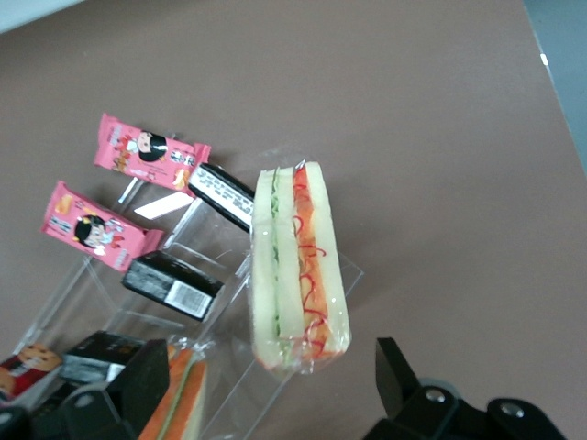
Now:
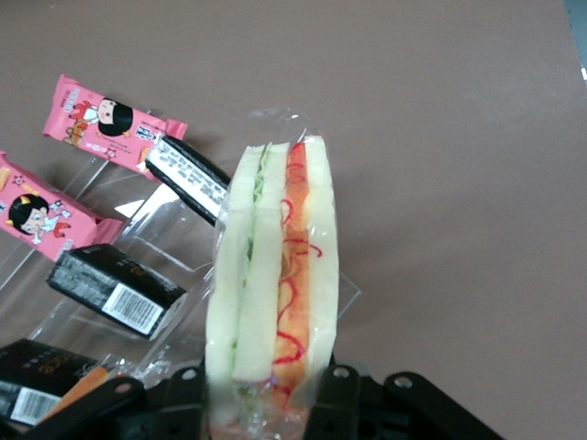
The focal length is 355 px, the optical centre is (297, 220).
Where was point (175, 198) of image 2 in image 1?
[203, 207]
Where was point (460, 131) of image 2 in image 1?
[442, 129]
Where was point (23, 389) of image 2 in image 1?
[112, 364]
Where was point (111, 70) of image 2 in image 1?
[139, 102]
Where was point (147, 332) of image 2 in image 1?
[200, 316]
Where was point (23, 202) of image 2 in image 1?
[84, 221]
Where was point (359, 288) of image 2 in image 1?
[362, 269]
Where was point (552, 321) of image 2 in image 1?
[533, 286]
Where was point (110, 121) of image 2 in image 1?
[148, 150]
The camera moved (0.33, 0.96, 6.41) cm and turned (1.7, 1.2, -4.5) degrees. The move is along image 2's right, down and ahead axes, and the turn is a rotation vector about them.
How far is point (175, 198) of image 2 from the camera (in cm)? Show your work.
In image 1: (203, 207)
Lens distortion: small
Corrected for the turn = (203, 207) rotated by (-1.7, -1.2, 4.5) degrees = (196, 210)
Disparity in x = 196 - 175 = 21 px
Pixels from centre = 196 - 297 = -101 px
Depth = (focal length * move right - pixels from centre * move ahead) / disparity = (355 * 0.33 - (-101) * 6.41) / 21 = (117.15 - (-647.41)) / 21 = 764.56 / 21 = 36.4 cm
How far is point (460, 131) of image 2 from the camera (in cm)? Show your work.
In image 1: (442, 129)
Lens distortion: small
Corrected for the turn = (442, 129) rotated by (-1.7, -1.2, 4.5) degrees = (439, 152)
Disparity in x = 439 - 460 = -21 px
Pixels from centre = 439 - 297 = 142 px
Depth = (focal length * move right - pixels from centre * move ahead) / disparity = (355 * 0.33 - 142 * 6.41) / (-21) = (117.15 - 910.22) / (-21) = -793.07 / (-21) = 37.8 cm
